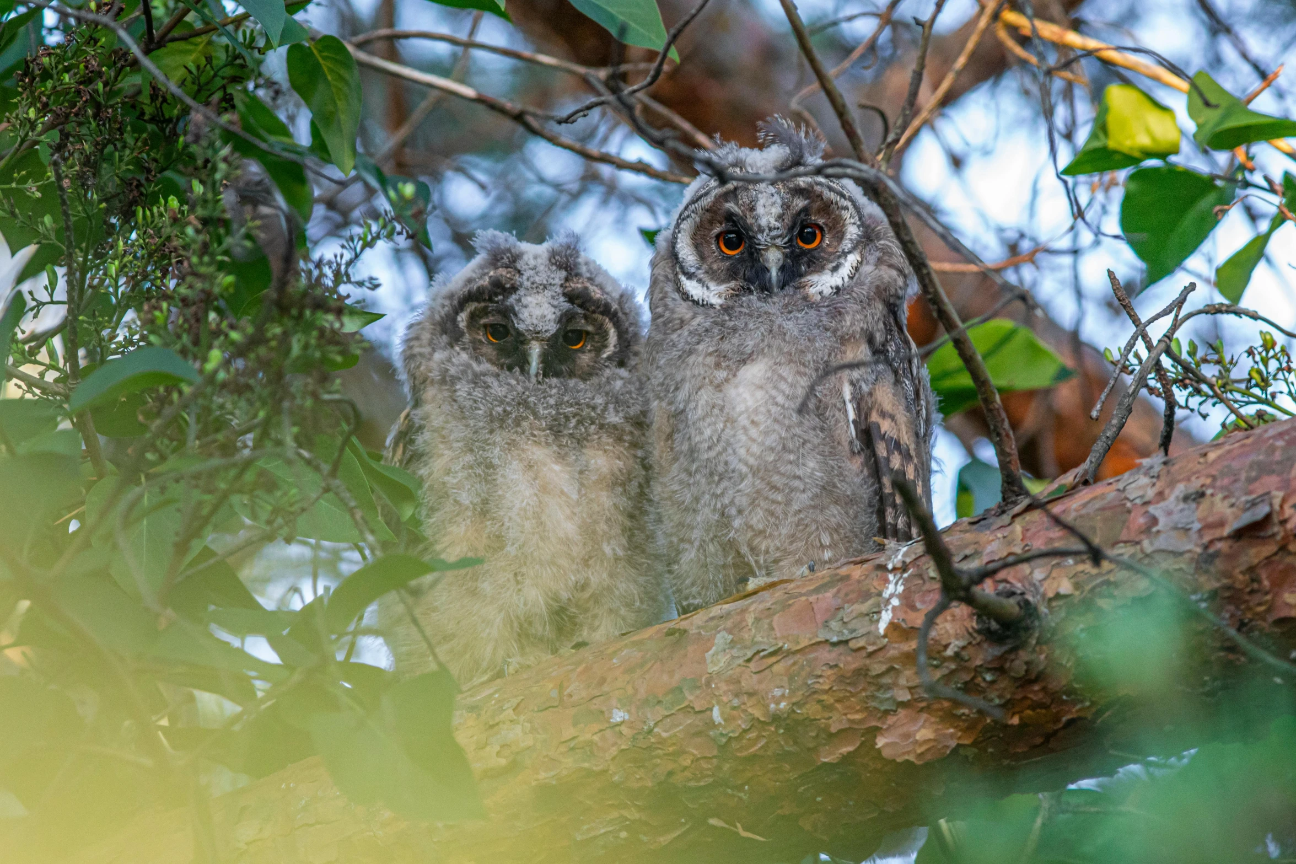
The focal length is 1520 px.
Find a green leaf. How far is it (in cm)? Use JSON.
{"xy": [401, 753], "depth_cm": 56.2}
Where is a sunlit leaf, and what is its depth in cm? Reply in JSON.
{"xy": [381, 584], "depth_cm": 58.9}
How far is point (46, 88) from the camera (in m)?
0.656
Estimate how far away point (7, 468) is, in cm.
57.6
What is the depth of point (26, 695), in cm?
66.2
